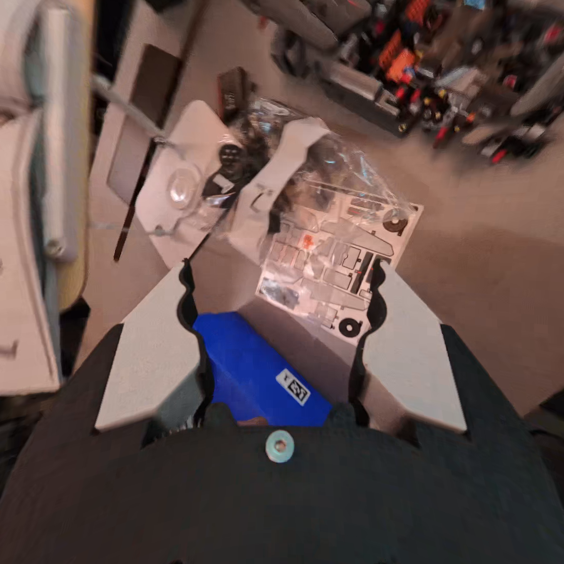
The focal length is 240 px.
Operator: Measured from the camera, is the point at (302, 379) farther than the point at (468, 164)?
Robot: Yes.
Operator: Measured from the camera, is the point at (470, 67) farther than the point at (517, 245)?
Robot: No.
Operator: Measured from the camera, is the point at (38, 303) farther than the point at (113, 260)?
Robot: No.
